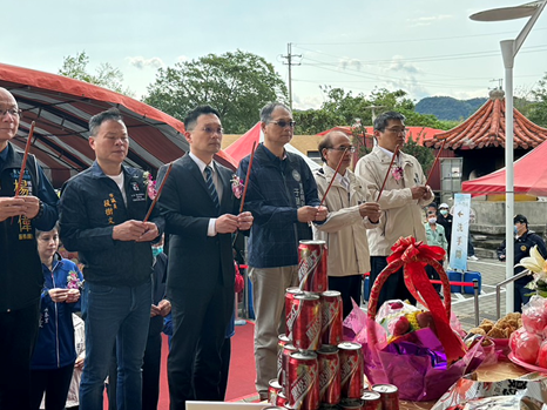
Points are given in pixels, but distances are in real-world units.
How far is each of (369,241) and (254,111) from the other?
28.3 metres

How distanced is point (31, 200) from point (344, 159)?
89.8 inches

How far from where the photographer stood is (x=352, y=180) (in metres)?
4.15

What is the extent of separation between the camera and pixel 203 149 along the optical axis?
10.2 feet

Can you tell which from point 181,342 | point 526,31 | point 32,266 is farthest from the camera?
point 526,31

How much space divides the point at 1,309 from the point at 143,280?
2.12 feet

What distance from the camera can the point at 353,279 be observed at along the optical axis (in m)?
4.01

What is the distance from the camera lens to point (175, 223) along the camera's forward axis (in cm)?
293

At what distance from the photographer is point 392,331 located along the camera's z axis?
1689 millimetres

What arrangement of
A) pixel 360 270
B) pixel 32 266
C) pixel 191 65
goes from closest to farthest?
pixel 32 266 < pixel 360 270 < pixel 191 65

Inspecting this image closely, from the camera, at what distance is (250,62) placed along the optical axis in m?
32.7

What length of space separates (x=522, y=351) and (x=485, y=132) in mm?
11764

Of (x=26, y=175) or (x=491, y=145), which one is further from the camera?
(x=491, y=145)

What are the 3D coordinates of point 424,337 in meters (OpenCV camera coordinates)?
(0.38, 0.34, 1.69)

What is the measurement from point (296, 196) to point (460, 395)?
2044mm

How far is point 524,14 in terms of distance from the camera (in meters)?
5.50

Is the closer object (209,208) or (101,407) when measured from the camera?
(101,407)

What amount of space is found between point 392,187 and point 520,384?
2.73 m

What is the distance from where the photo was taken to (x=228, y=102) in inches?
1259

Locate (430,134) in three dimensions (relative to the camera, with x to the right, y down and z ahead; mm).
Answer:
(5471, -2517, 22463)

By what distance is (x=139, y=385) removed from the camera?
2.63 m

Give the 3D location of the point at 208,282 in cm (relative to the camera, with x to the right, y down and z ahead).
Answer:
(-31, 36, 296)

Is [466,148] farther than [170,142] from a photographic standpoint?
Yes
